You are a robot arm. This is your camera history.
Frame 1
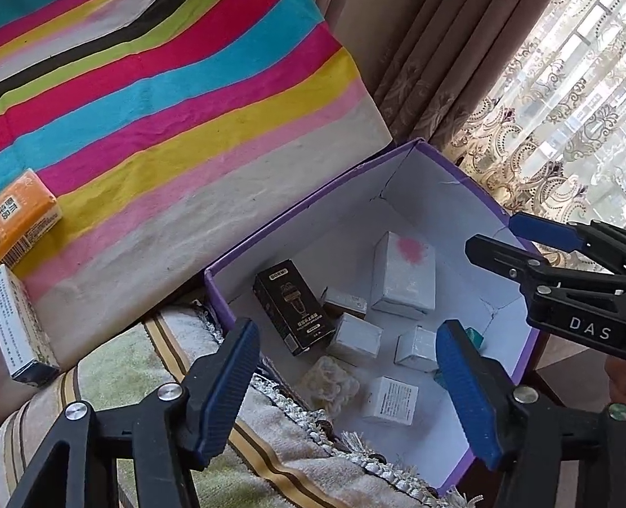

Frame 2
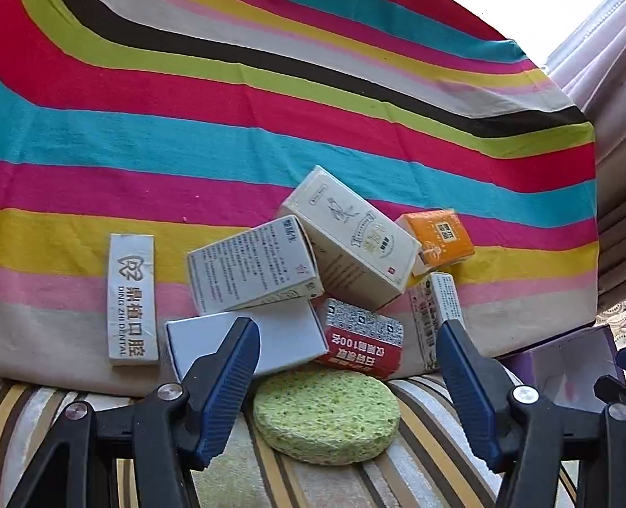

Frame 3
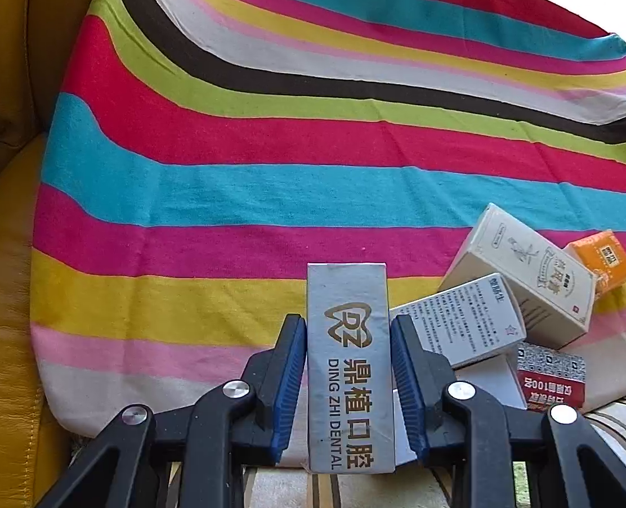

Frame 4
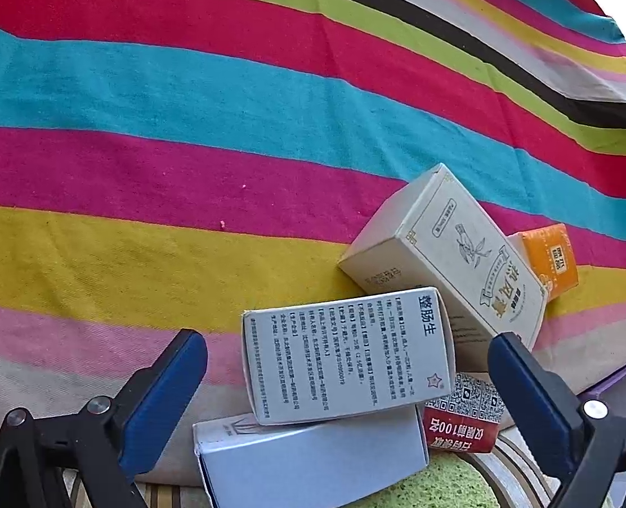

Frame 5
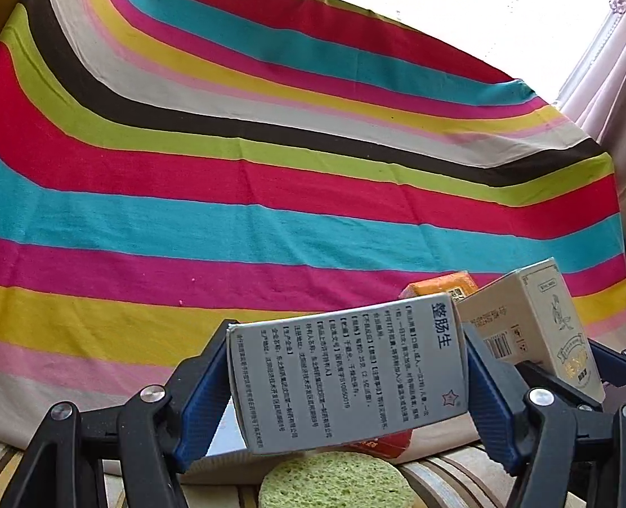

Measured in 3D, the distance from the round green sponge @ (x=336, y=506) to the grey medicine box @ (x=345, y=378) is 9.8 centimeters.
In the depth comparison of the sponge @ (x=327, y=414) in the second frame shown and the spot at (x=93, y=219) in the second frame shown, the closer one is the sponge @ (x=327, y=414) in the second frame shown.
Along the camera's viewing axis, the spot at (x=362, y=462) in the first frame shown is 14.9 centimeters out.
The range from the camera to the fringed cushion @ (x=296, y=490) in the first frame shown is 11.9 centimeters.
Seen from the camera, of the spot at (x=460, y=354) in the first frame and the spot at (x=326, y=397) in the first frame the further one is the spot at (x=326, y=397) in the first frame.
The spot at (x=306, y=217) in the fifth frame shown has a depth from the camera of 32.5 centimeters.
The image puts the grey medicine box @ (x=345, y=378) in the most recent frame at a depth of 9.1 centimeters.
